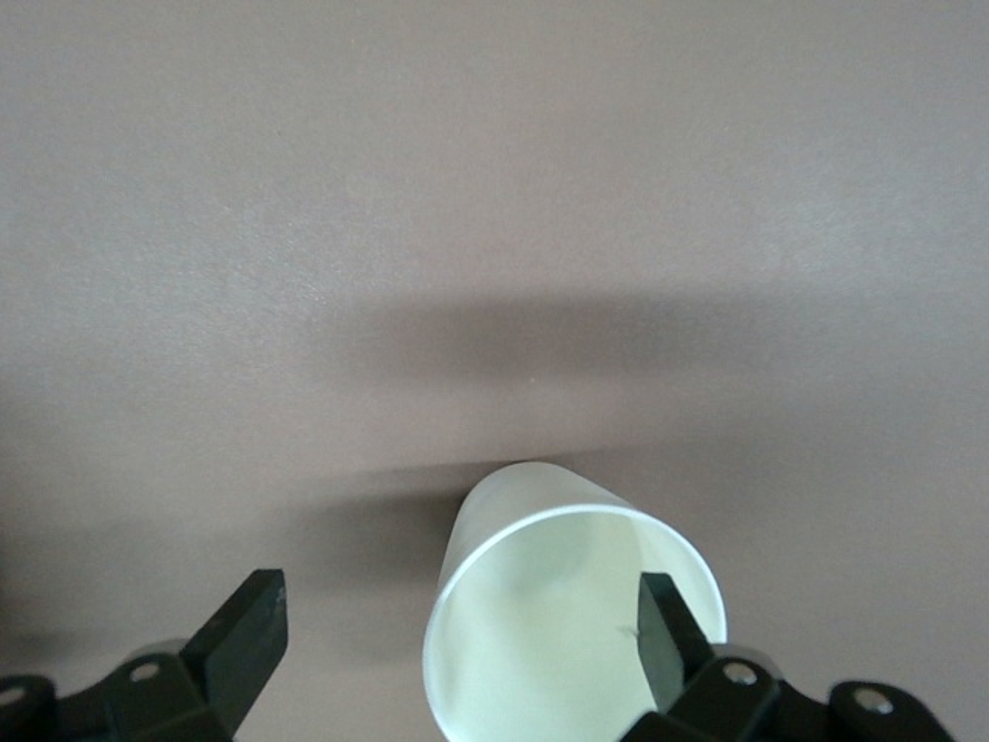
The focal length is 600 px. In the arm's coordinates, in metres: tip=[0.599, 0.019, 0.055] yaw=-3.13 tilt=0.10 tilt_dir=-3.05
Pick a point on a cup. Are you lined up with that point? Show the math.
Cup: at (530, 650)
Going straight down, the gripper lands at: (455, 530)
Error right in the picture ≈ 0.024 m
Error up in the picture ≈ -0.029 m
Picture right, in the arm's axes = (cos(yaw), sin(yaw)) = (cos(-3.13), sin(-3.13)) = (-1.000, -0.012)
Picture up, in the arm's axes = (-sin(yaw), cos(yaw)) = (0.012, -1.000)
Move = error right * picture right + error up * picture up = 0.024 * (-1.000, -0.012) + (-0.029) * (0.012, -1.000) = (-0.024, 0.029) m
Target = tip + move = (0.599, 0.019) + (-0.024, 0.029) = (0.575, 0.048) m
Distance to move = sqrt((-0.024)^2 + 0.029^2) = 0.038 m
Lined up (within 0.02 m)? 0.038 >= 0.02, so no
